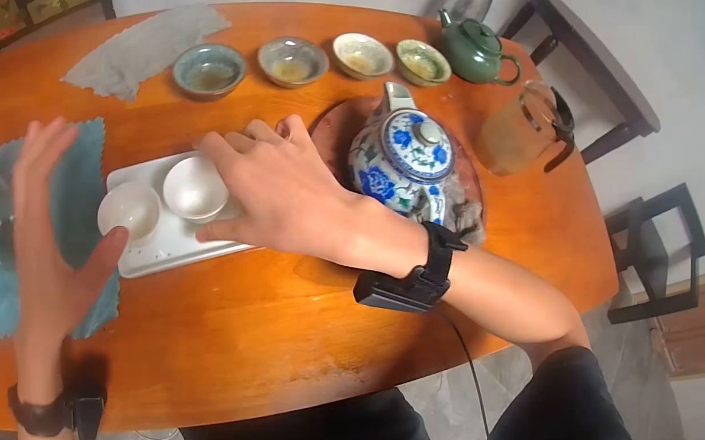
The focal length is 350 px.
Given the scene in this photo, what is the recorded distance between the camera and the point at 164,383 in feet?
0.914

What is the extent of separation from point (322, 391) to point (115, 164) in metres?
0.346

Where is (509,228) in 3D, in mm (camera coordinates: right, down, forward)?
(246, 7, 511)

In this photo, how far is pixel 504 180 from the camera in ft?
1.763

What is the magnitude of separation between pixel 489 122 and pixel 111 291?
518 millimetres

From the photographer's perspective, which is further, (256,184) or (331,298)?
(331,298)

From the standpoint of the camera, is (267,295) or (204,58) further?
(204,58)

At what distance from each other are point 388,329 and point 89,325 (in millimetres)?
316

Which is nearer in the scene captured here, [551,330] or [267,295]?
[551,330]

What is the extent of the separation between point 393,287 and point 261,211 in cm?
12.1

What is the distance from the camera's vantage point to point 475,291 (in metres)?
0.274

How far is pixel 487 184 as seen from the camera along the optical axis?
528 millimetres

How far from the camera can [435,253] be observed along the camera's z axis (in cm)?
26.0

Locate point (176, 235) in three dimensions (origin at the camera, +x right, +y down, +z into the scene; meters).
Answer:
(-0.180, 0.014, 0.331)

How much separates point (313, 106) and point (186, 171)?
0.678 feet

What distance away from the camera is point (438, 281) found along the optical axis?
260 millimetres

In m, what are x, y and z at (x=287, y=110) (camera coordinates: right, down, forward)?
(-0.080, -0.144, 0.439)

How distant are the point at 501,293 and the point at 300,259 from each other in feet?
0.679

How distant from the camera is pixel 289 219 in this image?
9.82 inches

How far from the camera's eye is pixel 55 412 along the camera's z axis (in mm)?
185

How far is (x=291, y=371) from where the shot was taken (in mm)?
327
